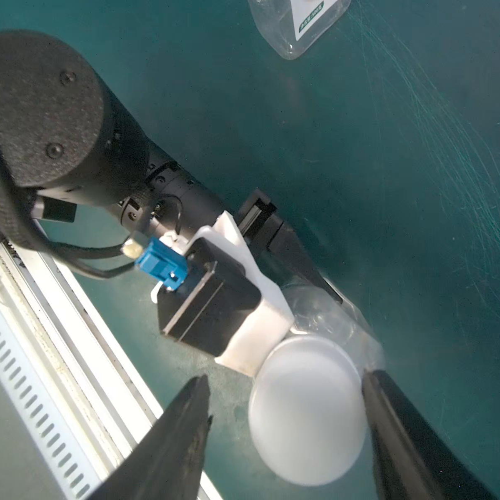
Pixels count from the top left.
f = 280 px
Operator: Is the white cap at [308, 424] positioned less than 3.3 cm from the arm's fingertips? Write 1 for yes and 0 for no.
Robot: 1
